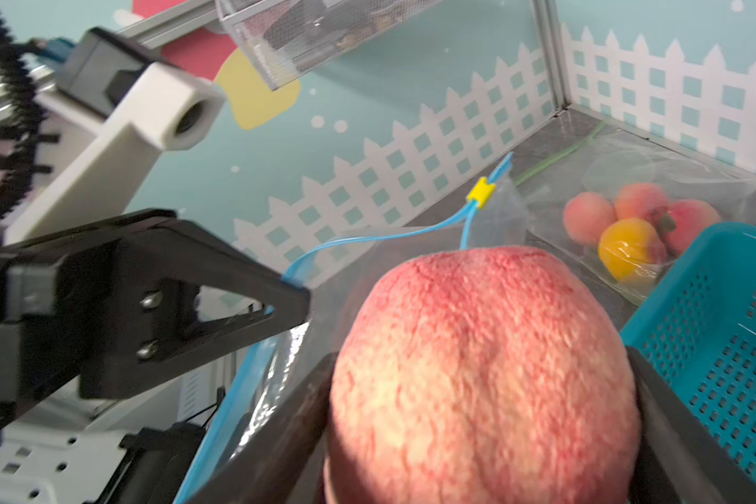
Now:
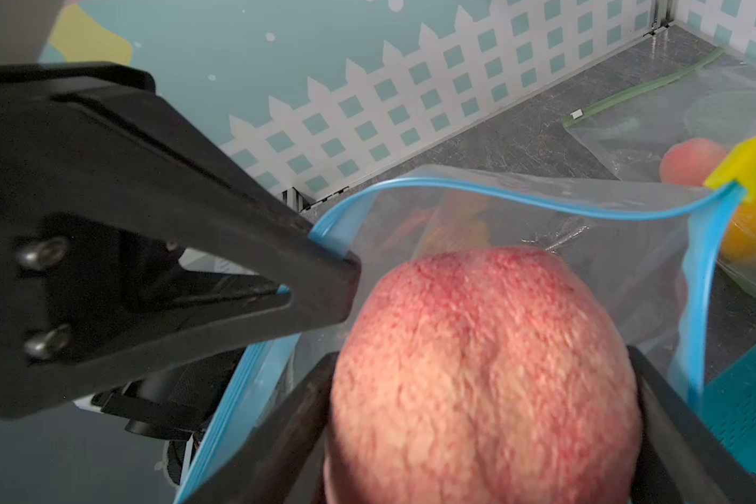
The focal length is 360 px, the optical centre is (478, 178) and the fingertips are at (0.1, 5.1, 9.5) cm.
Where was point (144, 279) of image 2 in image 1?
[185, 323]
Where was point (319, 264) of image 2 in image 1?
[289, 291]
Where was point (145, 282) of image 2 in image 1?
[185, 325]
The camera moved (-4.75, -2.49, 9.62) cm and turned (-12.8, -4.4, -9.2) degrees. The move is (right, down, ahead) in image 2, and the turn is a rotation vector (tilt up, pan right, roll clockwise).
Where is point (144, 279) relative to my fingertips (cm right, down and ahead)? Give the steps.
In image 1: (185, 323)
Lens distortion: small, but non-square pixels can throw off triangulation
Depth by eye ≈ 9.8 cm
Right of the camera ≈ -9.1 cm
Down from the camera ≈ 2.6 cm
Offset = (right, down, depth) - fingertips = (-9.1, 2.6, 9.8) - (0.1, 5.1, 9.5) = (-9.2, -2.5, 0.3) cm
Is that point where the fingertips would close? no
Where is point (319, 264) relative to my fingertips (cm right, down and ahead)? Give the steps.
In image 1: (289, 291)
Lens distortion: small, but non-square pixels can throw off triangulation
Depth by eye ≈ 9.5 cm
Right of the camera ≈ -4.2 cm
Down from the camera ≈ 2.1 cm
Offset = (right, down, depth) - fingertips = (-4.2, 2.1, 9.5) - (0.1, 5.1, 9.5) = (-4.3, -3.0, 0.0) cm
Is that point where the fingertips would close? no
